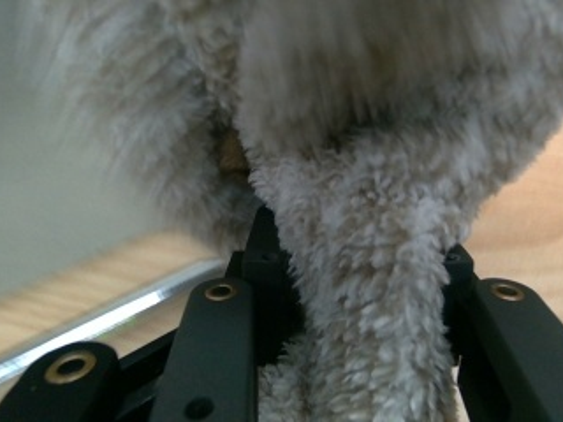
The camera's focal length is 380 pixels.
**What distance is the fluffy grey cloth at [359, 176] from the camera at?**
About 2.9 in

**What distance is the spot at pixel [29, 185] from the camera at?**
About 6.9 in

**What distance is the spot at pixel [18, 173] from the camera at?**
About 7.1 in

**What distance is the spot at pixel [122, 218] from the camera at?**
About 6.3 in

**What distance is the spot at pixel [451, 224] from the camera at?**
About 2.9 in

